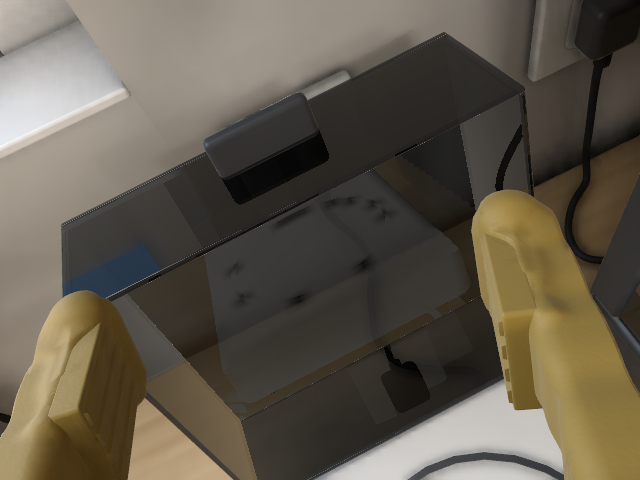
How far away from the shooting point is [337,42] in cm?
32.4

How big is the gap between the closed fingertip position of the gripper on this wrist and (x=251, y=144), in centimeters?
13.7

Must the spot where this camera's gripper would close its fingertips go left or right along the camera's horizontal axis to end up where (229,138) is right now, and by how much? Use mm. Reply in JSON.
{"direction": "left", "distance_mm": 35}

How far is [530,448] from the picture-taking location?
36.4cm

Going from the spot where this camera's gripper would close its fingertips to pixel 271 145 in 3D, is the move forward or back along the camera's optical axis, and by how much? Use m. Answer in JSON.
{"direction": "forward", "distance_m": 0.126}

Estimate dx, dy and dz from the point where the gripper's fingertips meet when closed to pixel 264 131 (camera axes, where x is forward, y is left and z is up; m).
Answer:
(0.121, 0.020, 0.061)

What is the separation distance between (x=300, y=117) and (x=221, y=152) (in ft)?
0.124

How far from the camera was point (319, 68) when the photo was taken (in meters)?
0.334

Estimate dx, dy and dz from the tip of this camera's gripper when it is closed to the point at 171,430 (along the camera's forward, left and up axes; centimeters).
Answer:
(34.3, 11.7, -14.2)

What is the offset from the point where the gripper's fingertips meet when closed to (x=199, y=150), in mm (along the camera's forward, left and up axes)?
(211, 67, 66)

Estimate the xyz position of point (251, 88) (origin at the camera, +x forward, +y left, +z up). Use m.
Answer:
(0.326, 0.038, 0.084)

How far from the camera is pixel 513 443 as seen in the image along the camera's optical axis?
36.7 centimetres

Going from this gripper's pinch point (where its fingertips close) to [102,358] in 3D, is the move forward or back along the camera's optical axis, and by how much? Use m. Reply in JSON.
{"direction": "back", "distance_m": 0.018}

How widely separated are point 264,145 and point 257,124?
0.011m

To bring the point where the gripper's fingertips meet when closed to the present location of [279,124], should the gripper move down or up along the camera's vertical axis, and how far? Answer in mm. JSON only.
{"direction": "up", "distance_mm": 64}

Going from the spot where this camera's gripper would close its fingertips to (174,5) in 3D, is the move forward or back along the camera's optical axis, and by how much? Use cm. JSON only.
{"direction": "forward", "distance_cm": 13.5}

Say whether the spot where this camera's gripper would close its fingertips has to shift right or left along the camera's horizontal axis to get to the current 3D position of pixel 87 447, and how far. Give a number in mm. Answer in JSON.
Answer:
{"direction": "left", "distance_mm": 37}

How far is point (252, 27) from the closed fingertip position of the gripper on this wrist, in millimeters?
203

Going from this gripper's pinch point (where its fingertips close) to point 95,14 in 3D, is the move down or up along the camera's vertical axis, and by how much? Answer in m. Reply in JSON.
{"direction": "up", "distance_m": 0.113}
